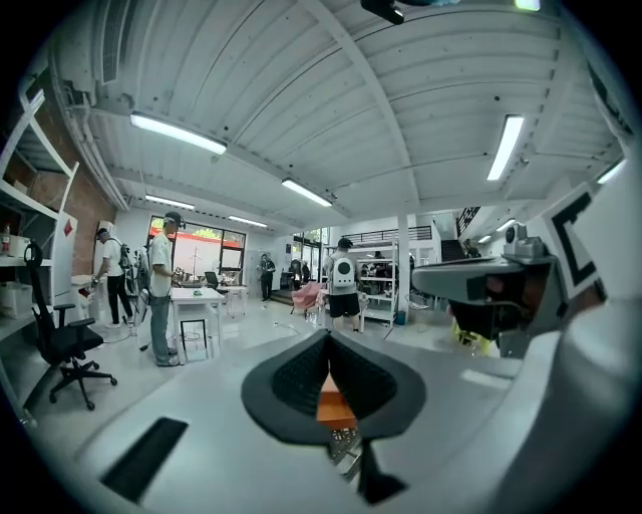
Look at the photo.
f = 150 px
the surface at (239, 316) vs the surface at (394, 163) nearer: The surface at (394, 163)
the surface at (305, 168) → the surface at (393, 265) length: 8 ft
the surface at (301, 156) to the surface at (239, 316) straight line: 12 ft
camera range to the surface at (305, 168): 8 ft
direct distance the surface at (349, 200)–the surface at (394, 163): 5 ft
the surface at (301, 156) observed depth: 7 ft
